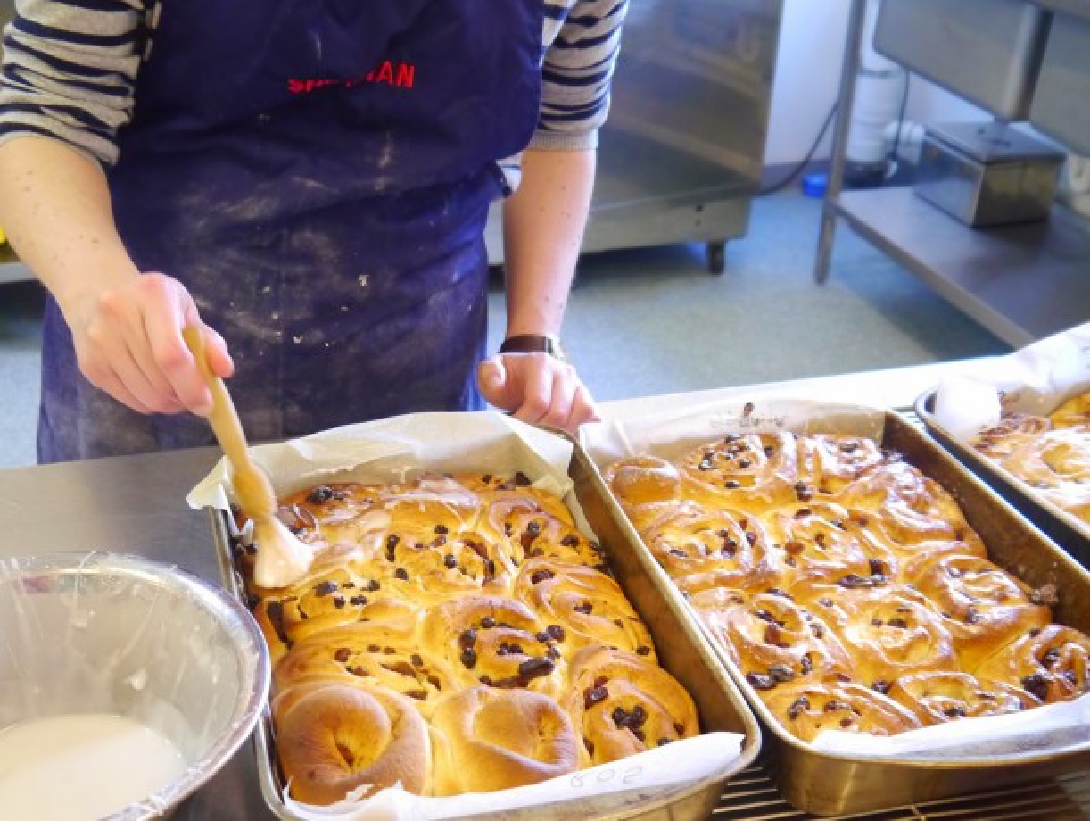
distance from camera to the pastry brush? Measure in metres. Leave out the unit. 1.23
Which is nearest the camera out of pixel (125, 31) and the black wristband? pixel (125, 31)
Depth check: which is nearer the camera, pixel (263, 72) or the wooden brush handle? wooden brush handle
